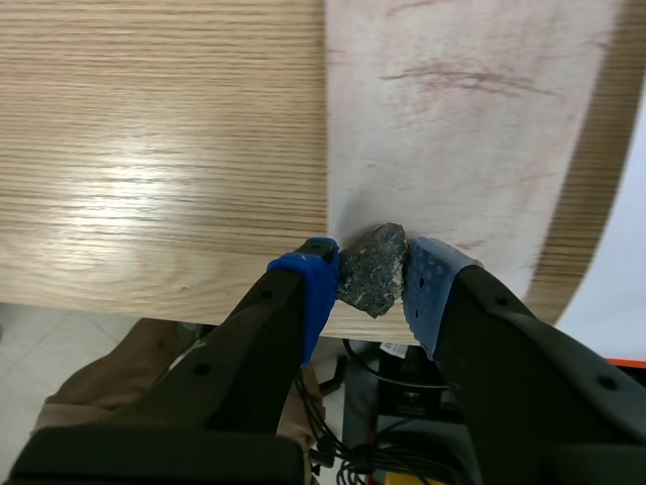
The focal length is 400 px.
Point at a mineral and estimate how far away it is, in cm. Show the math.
Pixel: (372, 265)
Endpoints: (340, 265), (401, 273)
Size in pixels = sqrt((401 - 340)**2 + (273 - 265)**2) = 62 px
Real size ~ 2.2 cm
Distance = focal length * real size / size in pixels = 400 * 2.2 / 62 = 14.2 cm
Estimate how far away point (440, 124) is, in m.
0.103
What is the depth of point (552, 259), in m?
0.130
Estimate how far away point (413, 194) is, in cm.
11.4
